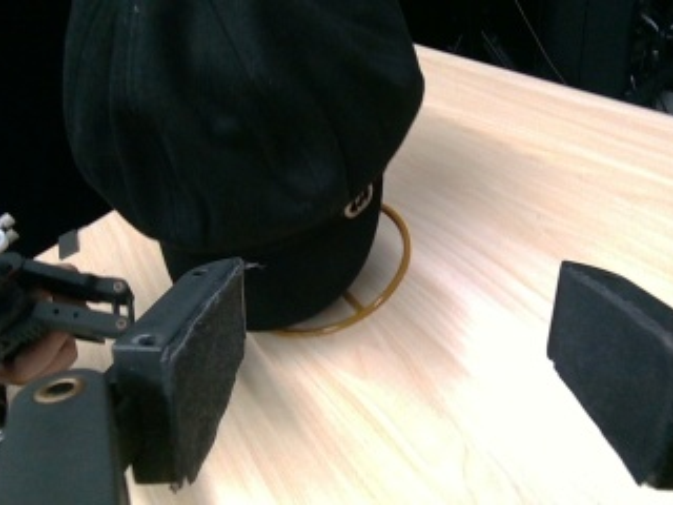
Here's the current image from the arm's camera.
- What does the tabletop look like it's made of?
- It looks like light-coloured wood or a wood-grain laminate.
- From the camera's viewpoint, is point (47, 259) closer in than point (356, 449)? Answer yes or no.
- no
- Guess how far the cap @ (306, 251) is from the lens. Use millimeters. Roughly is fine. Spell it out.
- two hundred seventy-eight millimetres
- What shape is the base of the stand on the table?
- It is a round ring.
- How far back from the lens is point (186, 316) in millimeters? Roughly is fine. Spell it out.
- seventy-five millimetres
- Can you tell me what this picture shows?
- A dark cap sits on a stand with a round wire base on a light wooden table, with black gripper fingers in the foreground and part of another mechanical device at the left.
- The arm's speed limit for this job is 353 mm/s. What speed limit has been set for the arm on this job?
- The arm's speed limit is 353 mm/s.
